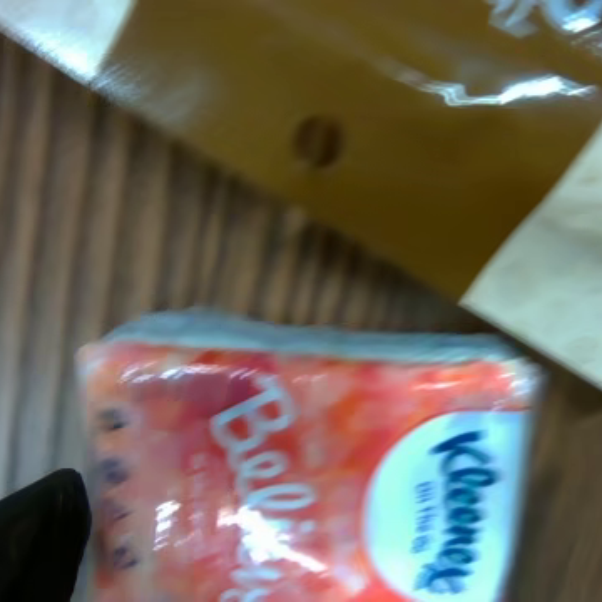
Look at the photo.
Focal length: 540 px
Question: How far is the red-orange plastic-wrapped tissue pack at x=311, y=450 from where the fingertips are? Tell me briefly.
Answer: The red-orange plastic-wrapped tissue pack at x=311, y=450 lies roughly 15 millimeters from the fingertips.

